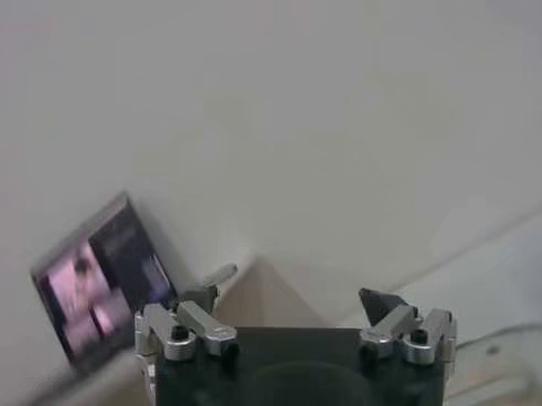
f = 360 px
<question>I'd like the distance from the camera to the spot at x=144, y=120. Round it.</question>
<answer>0.75 m</answer>
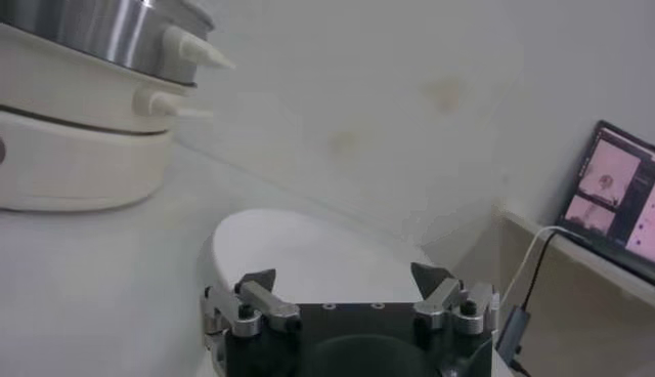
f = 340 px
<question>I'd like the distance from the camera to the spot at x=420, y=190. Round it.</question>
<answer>0.74 m</answer>
